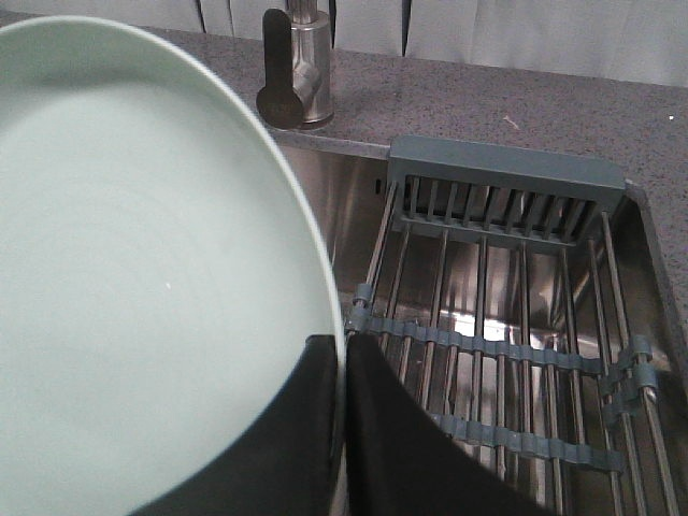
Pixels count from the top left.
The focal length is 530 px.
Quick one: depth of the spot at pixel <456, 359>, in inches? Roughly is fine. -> 16
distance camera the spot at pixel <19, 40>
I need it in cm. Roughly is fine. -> 13
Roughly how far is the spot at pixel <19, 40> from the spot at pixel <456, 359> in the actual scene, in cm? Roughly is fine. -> 35
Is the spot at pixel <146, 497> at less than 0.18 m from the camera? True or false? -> True.
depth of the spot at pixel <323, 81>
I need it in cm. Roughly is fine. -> 47
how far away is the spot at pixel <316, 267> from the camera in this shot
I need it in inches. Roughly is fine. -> 5
